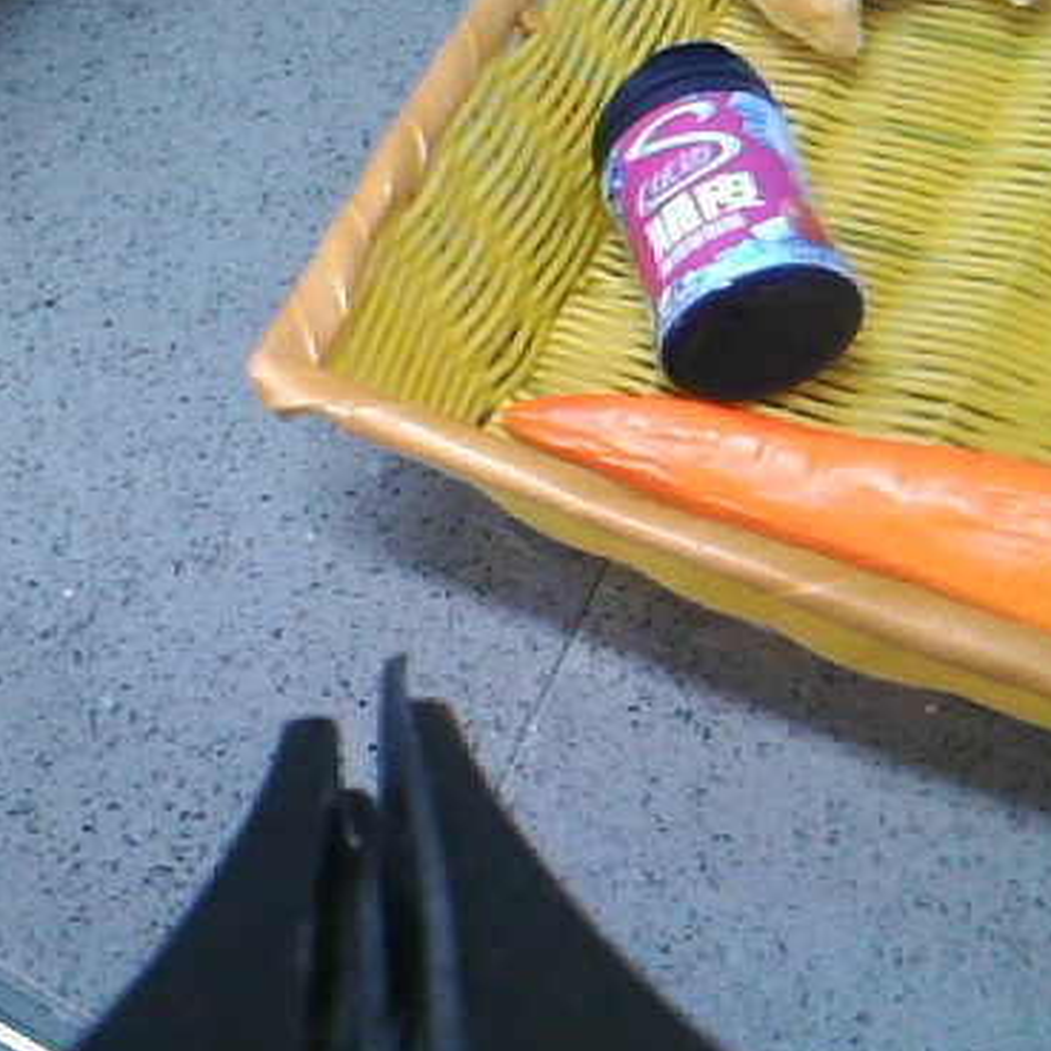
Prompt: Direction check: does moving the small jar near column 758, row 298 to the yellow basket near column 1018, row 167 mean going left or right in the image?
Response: Right

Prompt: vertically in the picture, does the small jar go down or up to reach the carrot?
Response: Down

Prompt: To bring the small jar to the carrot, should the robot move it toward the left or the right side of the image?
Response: Right

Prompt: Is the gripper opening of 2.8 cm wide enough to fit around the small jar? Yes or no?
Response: No

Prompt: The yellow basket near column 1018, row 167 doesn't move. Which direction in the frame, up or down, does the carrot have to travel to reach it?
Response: Up

